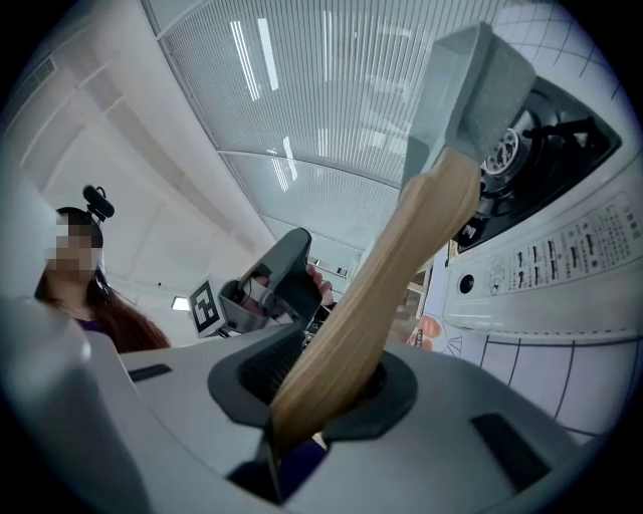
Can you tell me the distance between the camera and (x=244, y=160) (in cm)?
111.3

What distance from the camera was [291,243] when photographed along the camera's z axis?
18.3cm

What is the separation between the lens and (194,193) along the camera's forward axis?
186.4cm

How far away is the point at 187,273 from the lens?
2159mm

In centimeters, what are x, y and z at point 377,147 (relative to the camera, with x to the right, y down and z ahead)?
(29.1, -55.1, 66.3)

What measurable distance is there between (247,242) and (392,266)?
396.4cm

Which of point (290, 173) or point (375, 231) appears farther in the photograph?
point (375, 231)

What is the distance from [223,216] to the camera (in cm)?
259.8

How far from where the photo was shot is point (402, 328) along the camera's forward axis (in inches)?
61.57

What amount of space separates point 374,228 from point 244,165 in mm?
1313

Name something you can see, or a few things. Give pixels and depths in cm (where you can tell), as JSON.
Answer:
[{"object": "stove", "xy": [564, 241]}, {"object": "handle", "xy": [383, 271], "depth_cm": 6.1}, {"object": "burner", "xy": [505, 151]}]

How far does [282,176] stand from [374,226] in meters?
0.900

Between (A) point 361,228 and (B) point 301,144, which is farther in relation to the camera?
(A) point 361,228

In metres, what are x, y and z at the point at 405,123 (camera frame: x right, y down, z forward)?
(0.371, -0.570, 0.493)

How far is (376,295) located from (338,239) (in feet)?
5.905

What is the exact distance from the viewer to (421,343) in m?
0.263

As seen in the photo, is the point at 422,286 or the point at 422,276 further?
the point at 422,276

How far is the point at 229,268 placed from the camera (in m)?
3.185
